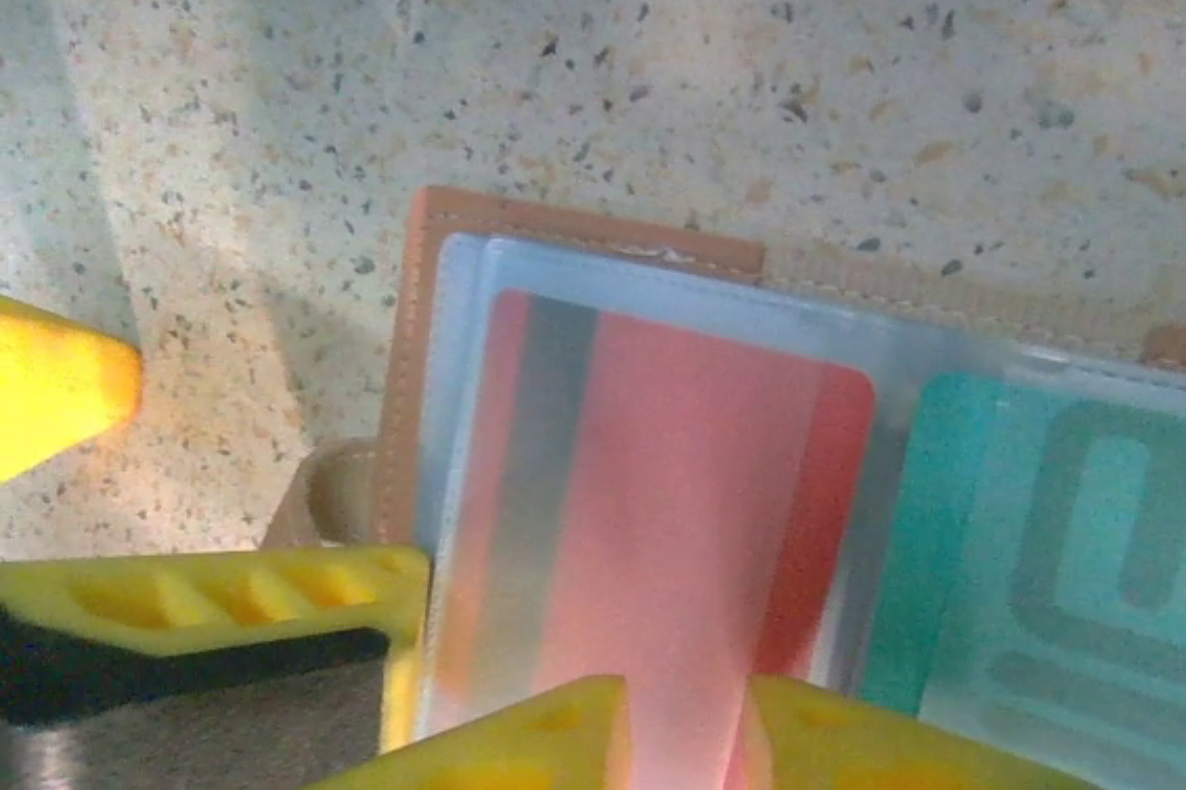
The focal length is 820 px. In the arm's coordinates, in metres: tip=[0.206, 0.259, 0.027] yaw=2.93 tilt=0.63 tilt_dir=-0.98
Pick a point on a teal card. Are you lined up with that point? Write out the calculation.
Teal card: at (1109, 594)
Where the gripper would land, going straight down: (716, 693)
Error right in the picture ≈ 0.042 m
Error up in the picture ≈ 0.017 m
Picture right, in the arm's axes = (cos(yaw), sin(yaw)) = (cos(2.93), sin(2.93)) = (-0.978, 0.210)
Picture up, in the arm's axes = (-sin(yaw), cos(yaw)) = (-0.210, -0.978)
Move = error right × picture right + error up × picture up = 0.042 × (-0.978, 0.210) + 0.017 × (-0.210, -0.978) = (-0.045, -0.008) m
Goal = tip + move = (0.206, 0.259) + (-0.045, -0.008) = (0.161, 0.251) m
Length of the move = √((-0.045)² + (-0.008)²) = 0.046 m
Lined up (within 0.02 m)? 0.046 ≥ 0.02, so no
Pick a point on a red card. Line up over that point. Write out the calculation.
Red card: at (671, 470)
Where the gripper would land, going straight down: (716, 693)
Error right in the picture ≈ -0.006 m
Error up in the picture ≈ 0.027 m
Picture right, in the arm's axes = (cos(yaw), sin(yaw)) = (cos(2.93), sin(2.93)) = (-0.978, 0.210)
Picture up, in the arm's axes = (-sin(yaw), cos(yaw)) = (-0.210, -0.978)
Move = error right × picture right + error up × picture up = -0.006 × (-0.978, 0.210) + 0.027 × (-0.210, -0.978) = (0.000, -0.028) m
Goal = tip + move = (0.206, 0.259) + (0.000, -0.028) = (0.206, 0.231) m
Length of the move = √(0.000² + (-0.028)²) = 0.028 m
Lined up to begin with (within 0.02 m)? 0.028 ≥ 0.02, so no
